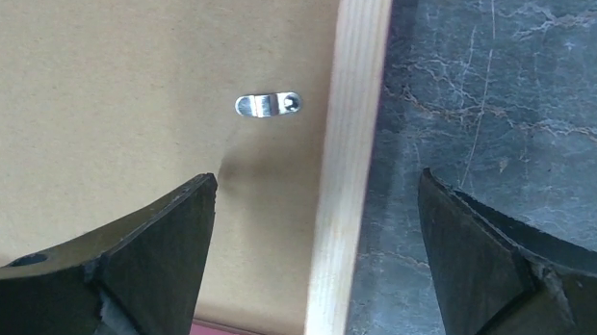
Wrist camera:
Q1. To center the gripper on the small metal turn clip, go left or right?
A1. Left

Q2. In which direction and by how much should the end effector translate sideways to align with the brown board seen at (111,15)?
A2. Left 7.8 centimeters

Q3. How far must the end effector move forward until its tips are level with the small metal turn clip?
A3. 2.4 centimeters

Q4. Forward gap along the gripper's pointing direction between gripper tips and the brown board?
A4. 5.3 centimeters

